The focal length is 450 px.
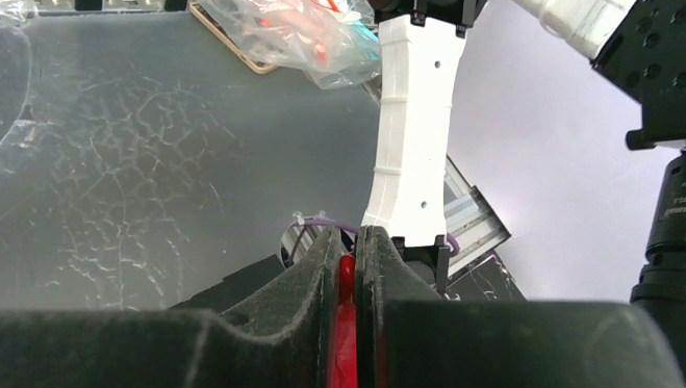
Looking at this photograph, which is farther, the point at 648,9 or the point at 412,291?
the point at 648,9

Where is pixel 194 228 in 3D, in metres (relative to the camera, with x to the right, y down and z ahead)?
(-0.152, 0.035, 0.477)

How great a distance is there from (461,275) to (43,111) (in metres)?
0.521

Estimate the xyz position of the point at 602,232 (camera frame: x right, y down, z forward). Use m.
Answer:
(0.334, 0.050, 0.557)

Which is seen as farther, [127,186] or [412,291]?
[127,186]

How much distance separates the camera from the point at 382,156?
39.6 centimetres

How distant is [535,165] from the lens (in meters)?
0.600

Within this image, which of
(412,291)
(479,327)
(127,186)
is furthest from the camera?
(127,186)

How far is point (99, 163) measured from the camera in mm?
473

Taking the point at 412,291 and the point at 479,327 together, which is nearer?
the point at 479,327

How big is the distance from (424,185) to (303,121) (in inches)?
11.37

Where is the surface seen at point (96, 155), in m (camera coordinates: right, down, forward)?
(-0.250, -0.039, 0.476)

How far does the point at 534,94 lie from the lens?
57.1cm

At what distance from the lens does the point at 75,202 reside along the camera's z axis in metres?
0.443

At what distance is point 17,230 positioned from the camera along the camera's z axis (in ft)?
1.342

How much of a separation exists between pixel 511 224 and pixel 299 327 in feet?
2.132

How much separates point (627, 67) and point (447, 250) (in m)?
0.234

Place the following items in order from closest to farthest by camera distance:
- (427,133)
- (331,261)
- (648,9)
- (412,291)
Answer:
1. (412,291)
2. (331,261)
3. (648,9)
4. (427,133)

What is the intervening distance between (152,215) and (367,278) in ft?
1.367

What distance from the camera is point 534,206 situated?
0.621m

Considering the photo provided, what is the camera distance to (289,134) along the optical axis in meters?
0.603

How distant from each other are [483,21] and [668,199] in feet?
1.557

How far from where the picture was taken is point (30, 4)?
0.538m
